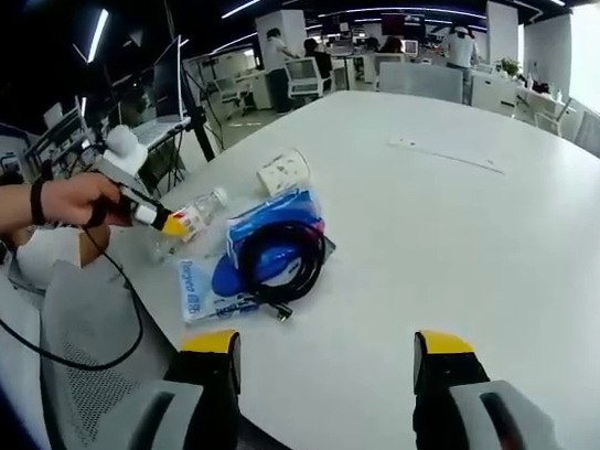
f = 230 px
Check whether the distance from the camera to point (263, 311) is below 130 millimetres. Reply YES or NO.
NO
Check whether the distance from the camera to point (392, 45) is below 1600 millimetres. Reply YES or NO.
NO
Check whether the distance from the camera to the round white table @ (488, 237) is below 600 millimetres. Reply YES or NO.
YES
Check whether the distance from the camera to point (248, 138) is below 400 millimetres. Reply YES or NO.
NO
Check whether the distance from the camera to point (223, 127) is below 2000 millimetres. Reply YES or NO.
NO
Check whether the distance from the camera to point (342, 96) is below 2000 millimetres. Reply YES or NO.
YES
